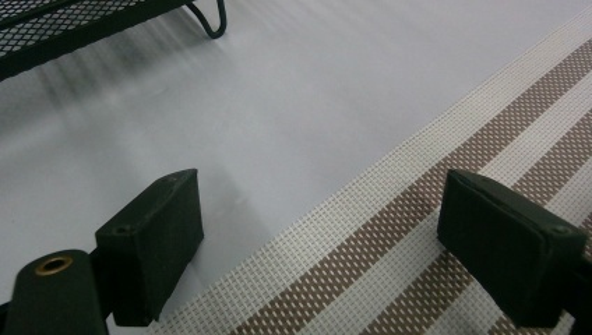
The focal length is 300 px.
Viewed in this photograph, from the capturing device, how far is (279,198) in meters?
0.106

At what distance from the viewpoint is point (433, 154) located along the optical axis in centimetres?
11.5

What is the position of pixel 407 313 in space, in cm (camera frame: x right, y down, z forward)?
(3.3, 4.3, 8.9)

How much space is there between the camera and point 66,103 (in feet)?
0.410

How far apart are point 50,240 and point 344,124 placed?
4.33 inches

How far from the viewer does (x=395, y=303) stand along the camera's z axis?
9.0 cm

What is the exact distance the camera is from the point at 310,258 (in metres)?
0.096

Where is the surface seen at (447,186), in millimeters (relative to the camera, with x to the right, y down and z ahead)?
(43, 5, 85)

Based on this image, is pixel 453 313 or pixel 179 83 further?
pixel 179 83

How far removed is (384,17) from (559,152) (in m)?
0.098

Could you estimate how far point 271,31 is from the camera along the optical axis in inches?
5.82

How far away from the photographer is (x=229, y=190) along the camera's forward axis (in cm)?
10.7

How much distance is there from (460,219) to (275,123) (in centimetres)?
7.3

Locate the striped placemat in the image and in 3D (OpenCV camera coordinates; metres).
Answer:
[489,140], at (0.077, -0.011, 0.119)

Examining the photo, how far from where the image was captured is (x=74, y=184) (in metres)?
0.108

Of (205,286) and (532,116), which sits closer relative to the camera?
(205,286)

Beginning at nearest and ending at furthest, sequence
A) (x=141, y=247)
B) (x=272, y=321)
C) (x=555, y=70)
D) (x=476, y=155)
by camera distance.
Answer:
(x=141, y=247), (x=272, y=321), (x=476, y=155), (x=555, y=70)

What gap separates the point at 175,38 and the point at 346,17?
8.6 cm
